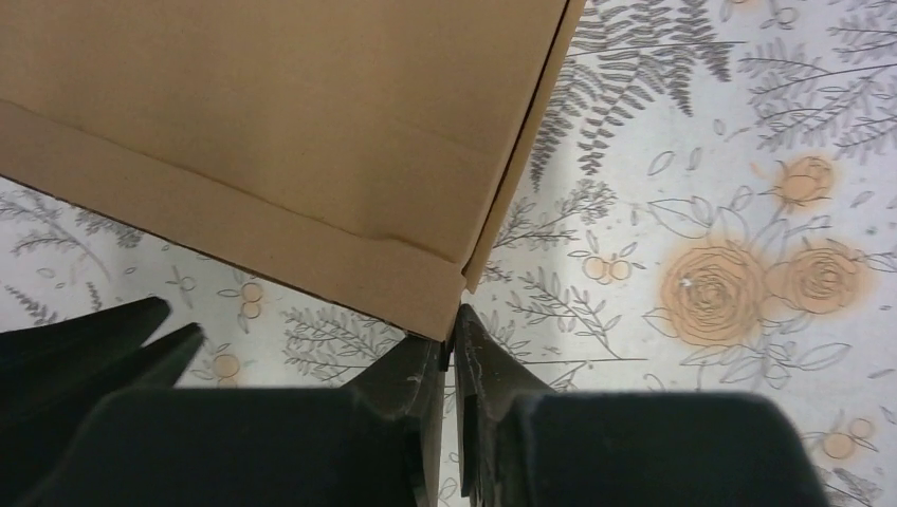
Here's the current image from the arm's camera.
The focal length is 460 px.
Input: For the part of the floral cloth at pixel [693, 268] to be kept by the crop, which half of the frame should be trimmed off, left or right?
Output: left
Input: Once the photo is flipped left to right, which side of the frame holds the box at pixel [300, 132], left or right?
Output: right
